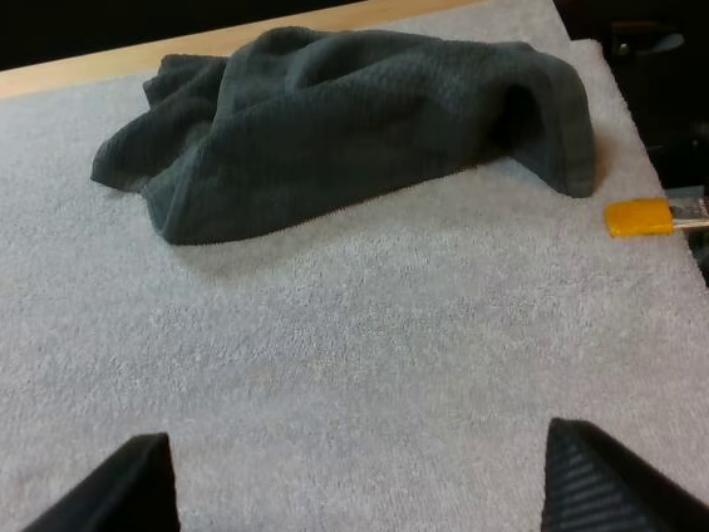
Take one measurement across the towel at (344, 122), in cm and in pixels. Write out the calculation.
Physical span ≈ 34.4 cm
Opposite edges: (95, 154), (585, 93)
Span in pixels = sqrt((585 - 95)^2 + (154 - 93)^2) = 494 px
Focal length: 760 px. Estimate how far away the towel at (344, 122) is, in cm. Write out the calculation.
Distance = focal length * physical span / span in pixels = 760 * 34.4 / 494 = 52.9 cm
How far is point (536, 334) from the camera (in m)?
0.410
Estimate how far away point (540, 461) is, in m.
0.359
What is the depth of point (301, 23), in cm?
69.6
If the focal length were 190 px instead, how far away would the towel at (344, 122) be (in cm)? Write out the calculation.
Distance = focal length * physical span / span in pixels = 190 * 34.4 / 494 = 13.2 cm
